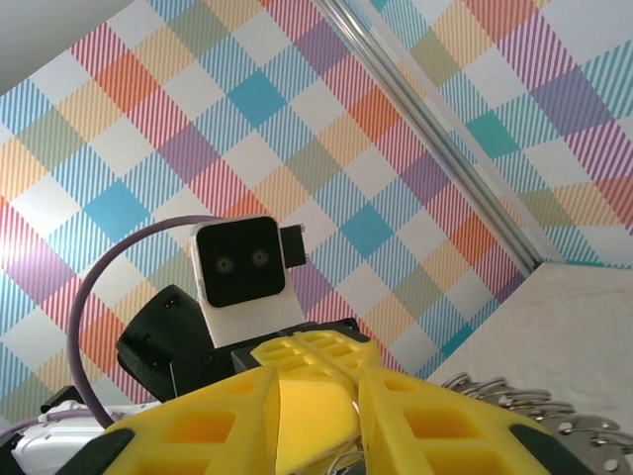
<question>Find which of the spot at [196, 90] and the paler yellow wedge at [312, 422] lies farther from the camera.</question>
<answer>Between the spot at [196, 90] and the paler yellow wedge at [312, 422], the greater distance from the camera belongs to the spot at [196, 90].</answer>
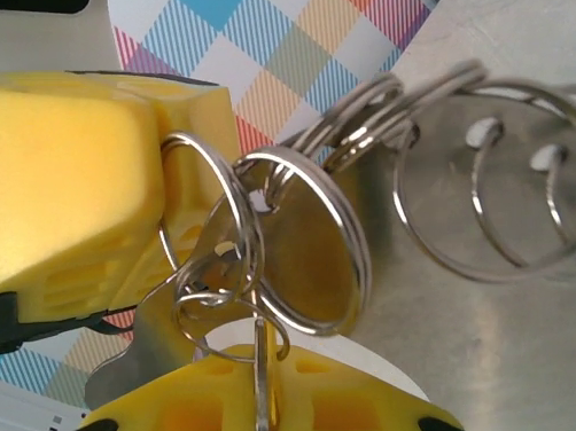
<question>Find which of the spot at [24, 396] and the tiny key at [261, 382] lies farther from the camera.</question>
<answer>Between the spot at [24, 396] and the tiny key at [261, 382], the greater distance from the camera belongs to the spot at [24, 396].</answer>
